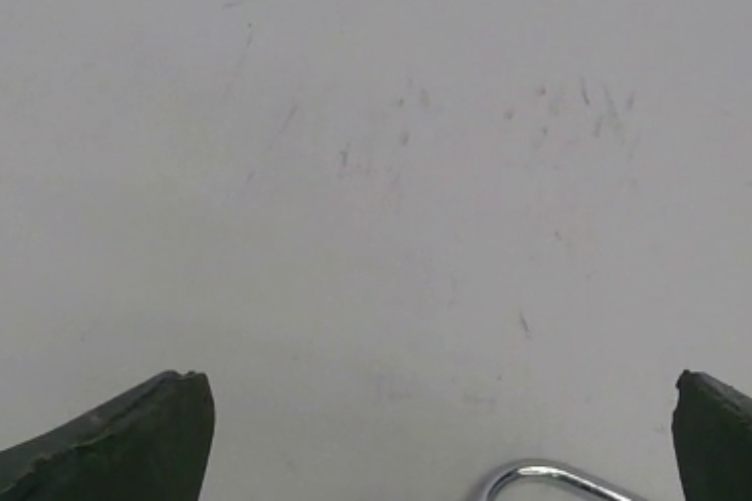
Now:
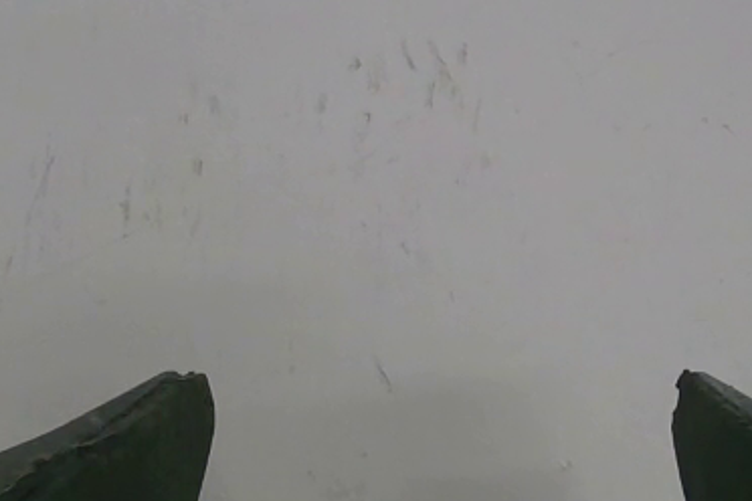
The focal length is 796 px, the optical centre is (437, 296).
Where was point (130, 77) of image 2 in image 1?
[362, 64]
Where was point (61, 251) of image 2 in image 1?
[291, 176]
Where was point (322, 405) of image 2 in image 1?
[472, 332]
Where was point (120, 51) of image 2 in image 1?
[358, 43]
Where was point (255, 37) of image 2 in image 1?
[464, 54]
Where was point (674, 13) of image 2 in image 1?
out of view
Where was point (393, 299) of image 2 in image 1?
[542, 270]
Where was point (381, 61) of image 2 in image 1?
[562, 93]
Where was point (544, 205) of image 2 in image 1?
[678, 228]
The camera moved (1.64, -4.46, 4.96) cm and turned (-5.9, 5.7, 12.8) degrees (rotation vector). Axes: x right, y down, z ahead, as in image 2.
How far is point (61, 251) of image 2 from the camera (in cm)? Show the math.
In image 1: (291, 176)
Lens distortion: small
With the camera's turn undone = (291, 176) rotated by (5.9, -5.7, -12.8) degrees = (171, 133)
Disparity in y = 133 - 251 = -118 px
Pixels from centre = 133 - 296 = -163 px
Depth = (focal length · move down - pixels from centre · move ahead) / disparity = (796 · (-4.46) - (-163) · 4.96) / (-118) = (-3550.16 - (-808.48)) / (-118) = -2741.68 / (-118) = 23.2 cm
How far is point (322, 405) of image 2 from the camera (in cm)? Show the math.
In image 1: (472, 332)
Lens distortion: small
With the camera's turn undone = (472, 332) rotated by (5.9, -5.7, -12.8) degrees = (391, 251)
Disparity in y = 251 - 405 = -154 px
Pixels from centre = 251 - 296 = -45 px
Depth = (focal length · move down - pixels from centre · move ahead) / disparity = (796 · (-4.46) - (-45) · 4.96) / (-154) = (-3550.16 - (-223.2)) / (-154) = -3326.96 / (-154) = 21.6 cm
